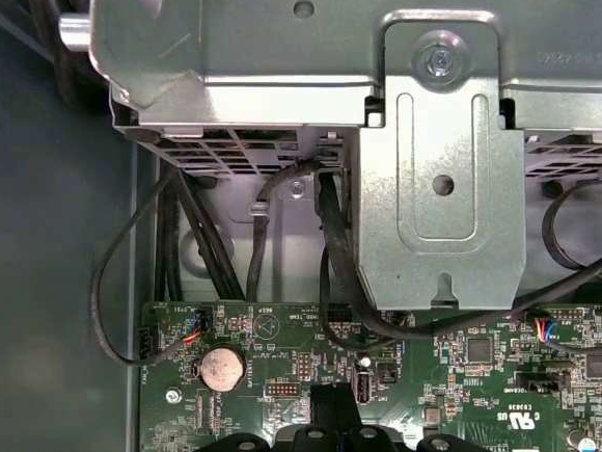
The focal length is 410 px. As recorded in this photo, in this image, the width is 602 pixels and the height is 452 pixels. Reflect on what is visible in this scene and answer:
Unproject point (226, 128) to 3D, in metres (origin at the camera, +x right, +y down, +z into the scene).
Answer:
(-0.023, -0.030, 0.127)

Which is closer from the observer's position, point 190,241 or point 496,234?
point 496,234

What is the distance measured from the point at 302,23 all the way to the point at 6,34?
8.3cm

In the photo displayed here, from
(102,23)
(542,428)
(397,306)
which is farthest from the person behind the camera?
(542,428)

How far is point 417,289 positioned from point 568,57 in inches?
3.20

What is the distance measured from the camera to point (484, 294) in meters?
0.116

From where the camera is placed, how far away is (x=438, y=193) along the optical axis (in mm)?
118

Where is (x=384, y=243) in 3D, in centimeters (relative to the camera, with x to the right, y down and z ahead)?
(2.4, 0.5, 11.7)

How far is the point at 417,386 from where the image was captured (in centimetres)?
19.4

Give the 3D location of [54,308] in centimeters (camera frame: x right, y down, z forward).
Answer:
(-8.2, 2.7, 13.7)

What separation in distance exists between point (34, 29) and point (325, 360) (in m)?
0.168

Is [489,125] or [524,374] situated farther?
[524,374]

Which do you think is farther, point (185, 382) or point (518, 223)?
point (185, 382)

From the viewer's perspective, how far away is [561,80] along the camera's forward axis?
0.389 feet

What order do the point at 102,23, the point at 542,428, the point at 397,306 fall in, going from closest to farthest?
the point at 102,23, the point at 397,306, the point at 542,428

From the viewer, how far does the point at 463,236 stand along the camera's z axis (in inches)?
4.57

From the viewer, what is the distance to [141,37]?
0.076m

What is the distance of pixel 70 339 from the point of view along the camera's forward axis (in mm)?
145

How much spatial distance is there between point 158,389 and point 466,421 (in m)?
0.148

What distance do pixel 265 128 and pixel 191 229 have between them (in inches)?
4.15

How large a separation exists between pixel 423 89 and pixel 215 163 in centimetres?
9.6

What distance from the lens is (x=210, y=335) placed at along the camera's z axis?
0.197 m

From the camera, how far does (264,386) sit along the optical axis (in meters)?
0.196
